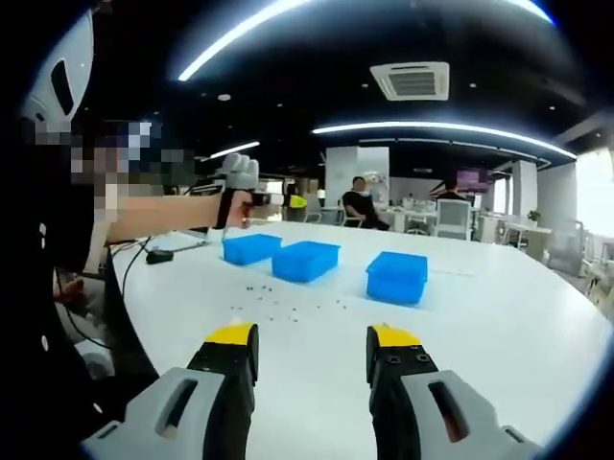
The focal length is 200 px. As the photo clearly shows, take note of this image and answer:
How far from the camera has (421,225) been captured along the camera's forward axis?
4.28 m

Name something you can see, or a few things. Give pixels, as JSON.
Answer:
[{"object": "white table", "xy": [480, 326]}]

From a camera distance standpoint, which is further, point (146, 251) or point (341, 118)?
point (341, 118)

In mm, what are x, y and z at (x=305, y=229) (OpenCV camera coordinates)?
(-33, -17, 1137)

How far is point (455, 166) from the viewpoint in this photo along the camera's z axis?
3.96 metres

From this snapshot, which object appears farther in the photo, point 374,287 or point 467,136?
point 467,136

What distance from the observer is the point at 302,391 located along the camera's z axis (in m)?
0.16

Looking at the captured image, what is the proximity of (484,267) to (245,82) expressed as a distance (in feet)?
10.30

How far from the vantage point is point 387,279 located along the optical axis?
35.0cm

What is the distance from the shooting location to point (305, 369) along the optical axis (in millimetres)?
193

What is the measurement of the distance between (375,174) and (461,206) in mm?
2212

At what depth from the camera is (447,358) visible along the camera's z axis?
0.18 m

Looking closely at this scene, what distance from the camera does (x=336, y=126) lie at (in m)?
3.54

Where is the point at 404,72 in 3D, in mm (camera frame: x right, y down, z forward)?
(1024, -1771, 1527)

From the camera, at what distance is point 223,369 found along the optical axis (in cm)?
6.3

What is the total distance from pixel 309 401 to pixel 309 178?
4.82 metres

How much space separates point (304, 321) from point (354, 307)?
97 millimetres

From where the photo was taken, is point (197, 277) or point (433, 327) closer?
point (433, 327)
